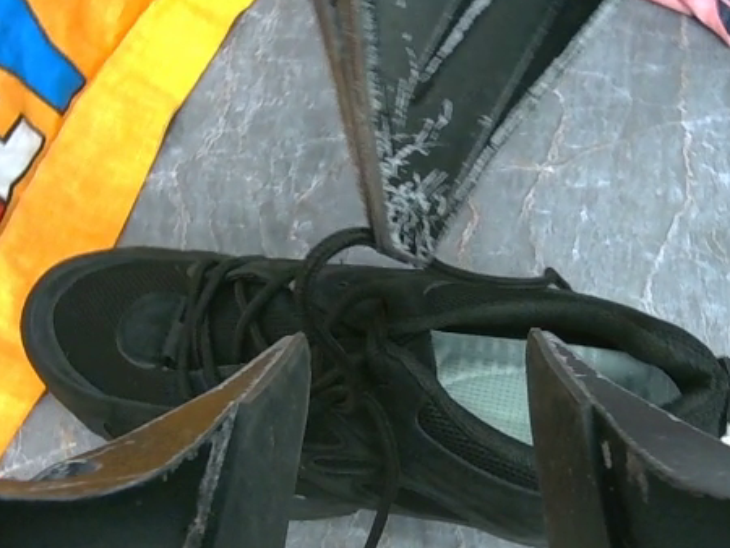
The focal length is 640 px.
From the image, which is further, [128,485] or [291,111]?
[291,111]

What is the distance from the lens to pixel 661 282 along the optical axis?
29.6 cm

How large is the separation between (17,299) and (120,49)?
14.9cm

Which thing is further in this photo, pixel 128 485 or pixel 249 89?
pixel 249 89

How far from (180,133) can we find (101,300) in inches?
5.44

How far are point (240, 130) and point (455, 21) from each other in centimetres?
24.9

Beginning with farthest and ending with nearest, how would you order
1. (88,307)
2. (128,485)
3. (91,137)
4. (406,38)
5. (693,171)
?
(91,137)
(693,171)
(88,307)
(406,38)
(128,485)

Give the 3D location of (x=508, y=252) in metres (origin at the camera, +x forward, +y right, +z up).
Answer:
(0.312, 0.072, 0.011)

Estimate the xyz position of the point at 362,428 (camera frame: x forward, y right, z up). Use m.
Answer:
(0.200, 0.000, -0.048)

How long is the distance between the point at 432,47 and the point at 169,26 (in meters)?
0.290

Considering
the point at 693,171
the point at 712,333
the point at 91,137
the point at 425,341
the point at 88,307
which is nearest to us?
the point at 425,341

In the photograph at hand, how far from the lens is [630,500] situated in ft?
0.244

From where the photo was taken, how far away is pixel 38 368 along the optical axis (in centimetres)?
26.4

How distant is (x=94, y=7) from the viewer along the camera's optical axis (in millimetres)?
344

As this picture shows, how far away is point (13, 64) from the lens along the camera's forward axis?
313mm

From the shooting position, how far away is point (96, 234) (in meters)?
0.336

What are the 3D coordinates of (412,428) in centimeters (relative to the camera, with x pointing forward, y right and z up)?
(19.3, 1.5, -4.7)

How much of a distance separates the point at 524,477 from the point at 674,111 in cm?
23.7

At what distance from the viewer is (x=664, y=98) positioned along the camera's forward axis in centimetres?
33.2

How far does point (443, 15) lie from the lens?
0.411ft

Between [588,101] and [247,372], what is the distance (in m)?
0.283

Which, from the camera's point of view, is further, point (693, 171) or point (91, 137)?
point (91, 137)

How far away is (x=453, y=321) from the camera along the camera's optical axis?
0.202 meters
